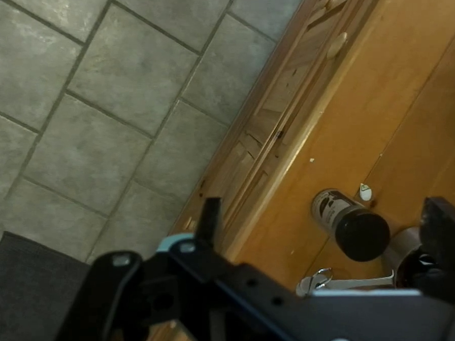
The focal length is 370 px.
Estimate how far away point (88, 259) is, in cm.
122.6
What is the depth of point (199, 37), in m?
1.157
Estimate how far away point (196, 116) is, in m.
1.198
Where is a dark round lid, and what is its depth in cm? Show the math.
Location: (362, 234)
Edge pixels: (344, 216), (381, 253)
Apparent span = √((381 - 344)² + (253 - 216)²) = 52 px
Physical span ≈ 4.4 cm
Distance from the camera = focal length × physical span / apparent span = 370 × 4.4 / 52 = 31.3 cm
